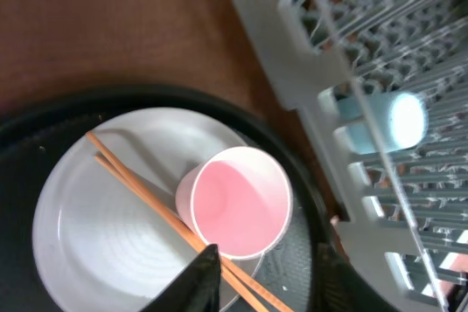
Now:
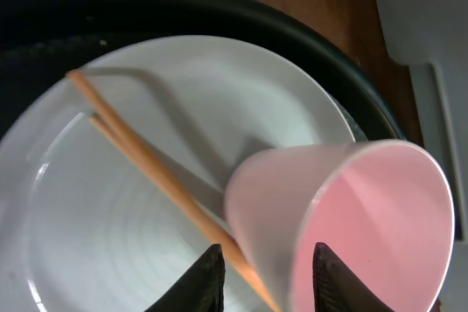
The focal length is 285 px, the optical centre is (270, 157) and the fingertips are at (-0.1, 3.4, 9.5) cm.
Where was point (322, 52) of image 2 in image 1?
[227, 110]
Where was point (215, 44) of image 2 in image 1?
[163, 111]
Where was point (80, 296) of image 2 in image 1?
[89, 262]
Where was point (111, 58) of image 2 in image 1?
[107, 124]
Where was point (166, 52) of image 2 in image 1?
[136, 118]
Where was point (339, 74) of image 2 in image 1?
[242, 121]
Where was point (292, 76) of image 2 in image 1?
[210, 124]
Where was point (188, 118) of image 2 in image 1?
[150, 153]
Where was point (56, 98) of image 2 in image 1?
[80, 146]
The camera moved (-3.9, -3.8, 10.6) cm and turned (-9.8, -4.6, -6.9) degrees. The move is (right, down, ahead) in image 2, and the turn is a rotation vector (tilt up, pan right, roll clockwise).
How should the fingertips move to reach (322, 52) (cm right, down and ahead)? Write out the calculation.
Same point in image 1: (227, 110)
Lens distortion: small
With the camera's turn undone = (227, 110) rotated by (9.8, 4.6, 6.9) degrees = (258, 55)
Shift in x = 258 - 322 = -64 px
Pixels from centre = 258 - 270 = -12 px
Depth = (focal length · move right - pixels from centre · move ahead) / shift = (285 · (-3.9) - (-12) · 10.6) / (-64) = (-1111.5 - (-127.2)) / (-64) = -984.3 / (-64) = 15.4 cm
Right of the camera = (x - centre x) · depth / focal length = (322 - 270) · 15.4 / 285 = 2.8 cm
Down from the camera = (y - centre y) · depth / focal length = (52 - 157) · 15.4 / 285 = -5.7 cm
Offset = (right, down, depth) - fingertips = (2.8, -5.7, 15.4) - (-0.1, 3.4, 9.5) = (2.9, -9.1, 5.9) cm
Between the fingers? no
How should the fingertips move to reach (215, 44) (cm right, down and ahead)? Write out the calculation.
Same point in image 1: (163, 111)
Lens distortion: small
With the camera's turn undone = (163, 111) rotated by (9.8, 4.6, 6.9) degrees = (193, 49)
Shift in x = 193 - 215 = -22 px
Pixels from centre = 193 - 270 = -77 px
Depth = (focal length · move right - pixels from centre · move ahead) / shift = (285 · (-3.9) - (-77) · 10.6) / (-22) = (-1111.5 - (-816.2)) / (-22) = -295.3 / (-22) = 13.4 cm
Right of the camera = (x - centre x) · depth / focal length = (215 - 270) · 13.4 / 285 = -2.6 cm
Down from the camera = (y - centre y) · depth / focal length = (44 - 157) · 13.4 / 285 = -5.3 cm
Offset = (right, down, depth) - fingertips = (-2.6, -5.3, 13.4) - (-0.1, 3.4, 9.5) = (-2.5, -8.7, 3.9) cm
Between the fingers? no
